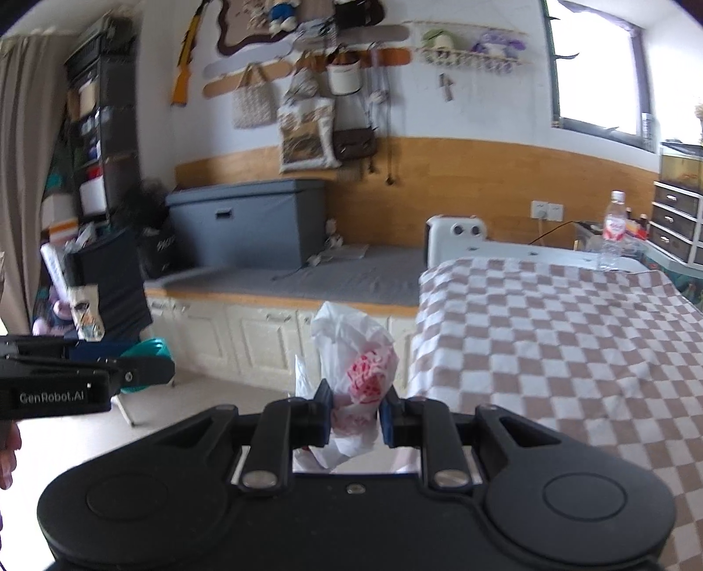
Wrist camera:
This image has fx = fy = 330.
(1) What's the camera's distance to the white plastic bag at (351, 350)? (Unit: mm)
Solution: Looks like 116 mm.
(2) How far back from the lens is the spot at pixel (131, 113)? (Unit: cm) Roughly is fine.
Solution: Its depth is about 123 cm.
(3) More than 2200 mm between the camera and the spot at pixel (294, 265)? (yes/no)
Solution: no
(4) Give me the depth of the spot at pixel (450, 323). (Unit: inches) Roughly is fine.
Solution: It's about 19 in away.
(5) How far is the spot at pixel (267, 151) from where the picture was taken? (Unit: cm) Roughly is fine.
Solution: I'd estimate 151 cm.
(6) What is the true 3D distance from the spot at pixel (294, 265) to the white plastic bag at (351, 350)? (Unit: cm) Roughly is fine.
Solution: Best guess: 127 cm.
